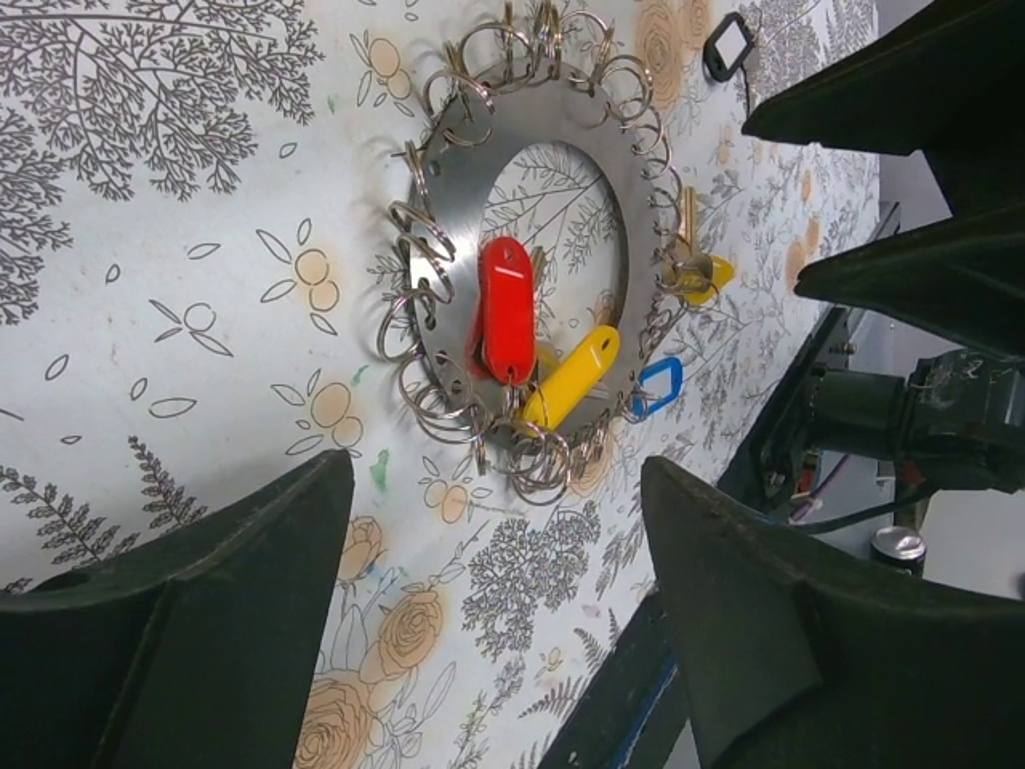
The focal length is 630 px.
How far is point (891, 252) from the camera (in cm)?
16.8
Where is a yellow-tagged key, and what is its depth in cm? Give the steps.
Pixel: (572, 377)
Endpoints: (531, 424), (616, 330)
Apparent size = √((616 − 531)² + (424 − 330)²) = 127 px
Real size ≈ 4.7 cm
Depth = focal length × real size ÷ apparent size = 630 × 4.7 ÷ 127 = 23.3 cm
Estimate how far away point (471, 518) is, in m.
0.217
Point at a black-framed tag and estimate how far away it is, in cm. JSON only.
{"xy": [729, 44], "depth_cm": 31.0}
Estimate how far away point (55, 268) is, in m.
0.119
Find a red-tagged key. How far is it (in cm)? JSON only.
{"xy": [506, 305], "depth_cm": 20.3}
